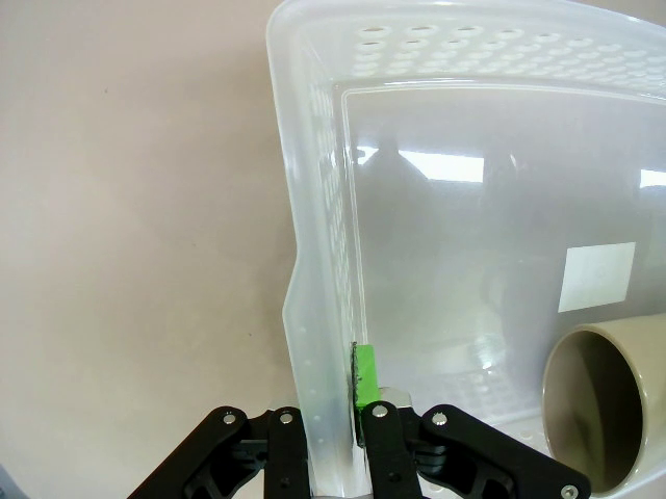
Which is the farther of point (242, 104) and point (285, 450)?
point (242, 104)

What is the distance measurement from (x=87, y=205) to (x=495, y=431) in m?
0.205

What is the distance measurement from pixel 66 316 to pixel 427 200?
0.221 m

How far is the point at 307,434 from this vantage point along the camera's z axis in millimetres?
99

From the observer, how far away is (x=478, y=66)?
11.8 centimetres

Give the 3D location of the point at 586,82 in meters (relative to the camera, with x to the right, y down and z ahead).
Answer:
(0.110, -0.075, 0.125)

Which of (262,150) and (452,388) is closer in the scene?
(262,150)

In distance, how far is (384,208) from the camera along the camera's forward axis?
15.7 centimetres

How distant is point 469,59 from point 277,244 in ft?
0.367

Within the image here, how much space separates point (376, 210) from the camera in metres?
0.157

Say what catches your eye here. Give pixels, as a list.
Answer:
- cup (595, 406)

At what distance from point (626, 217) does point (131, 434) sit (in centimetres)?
33.7

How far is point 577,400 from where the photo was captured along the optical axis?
16.8 cm

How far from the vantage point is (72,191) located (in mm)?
168

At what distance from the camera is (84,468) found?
24.9cm

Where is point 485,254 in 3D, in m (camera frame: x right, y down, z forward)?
(0.069, 0.000, 0.161)

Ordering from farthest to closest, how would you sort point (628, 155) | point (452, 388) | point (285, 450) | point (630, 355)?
1. point (452, 388)
2. point (628, 155)
3. point (630, 355)
4. point (285, 450)

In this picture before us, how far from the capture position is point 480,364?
18.6 centimetres
